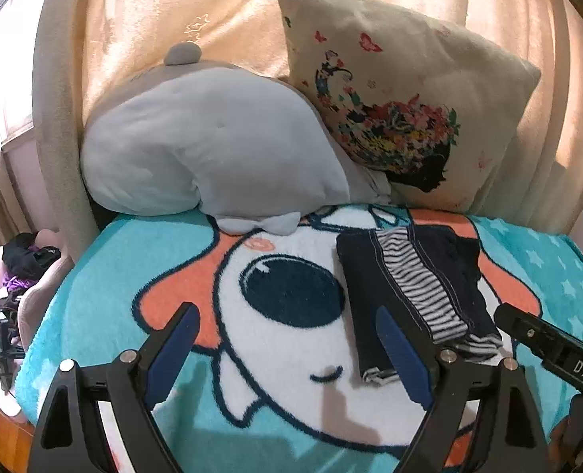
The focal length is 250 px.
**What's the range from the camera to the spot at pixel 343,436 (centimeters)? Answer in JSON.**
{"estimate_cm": 12.6}

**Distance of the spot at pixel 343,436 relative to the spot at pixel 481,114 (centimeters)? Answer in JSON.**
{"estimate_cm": 36.3}

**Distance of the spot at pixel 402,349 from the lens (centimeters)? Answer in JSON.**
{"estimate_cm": 8.2}

